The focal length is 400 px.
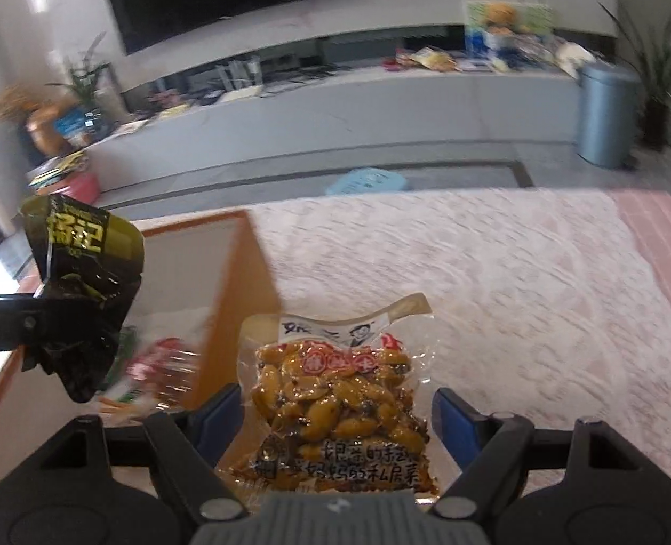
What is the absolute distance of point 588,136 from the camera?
1319 mm

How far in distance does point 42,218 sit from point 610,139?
171.6cm

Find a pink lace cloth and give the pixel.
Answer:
(532, 287)

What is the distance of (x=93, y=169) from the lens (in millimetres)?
1961

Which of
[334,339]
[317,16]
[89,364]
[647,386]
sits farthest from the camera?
[317,16]

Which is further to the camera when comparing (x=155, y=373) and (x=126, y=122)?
(x=126, y=122)

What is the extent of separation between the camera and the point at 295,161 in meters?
1.723

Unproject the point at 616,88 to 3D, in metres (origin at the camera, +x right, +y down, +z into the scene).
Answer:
(1.038, -0.709, 1.100)

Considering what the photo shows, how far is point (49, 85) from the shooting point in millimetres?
1807

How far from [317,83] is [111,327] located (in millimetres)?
1657

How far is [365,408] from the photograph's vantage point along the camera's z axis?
0.125 metres

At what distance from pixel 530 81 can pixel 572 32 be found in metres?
0.462

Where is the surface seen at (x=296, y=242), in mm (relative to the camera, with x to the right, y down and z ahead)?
(-50, -39, 514)

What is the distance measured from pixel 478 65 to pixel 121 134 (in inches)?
69.57

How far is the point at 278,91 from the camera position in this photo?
1619 mm

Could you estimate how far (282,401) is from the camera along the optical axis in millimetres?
130

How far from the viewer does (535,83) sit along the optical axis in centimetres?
135.8

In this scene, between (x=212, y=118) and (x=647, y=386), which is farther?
(x=212, y=118)
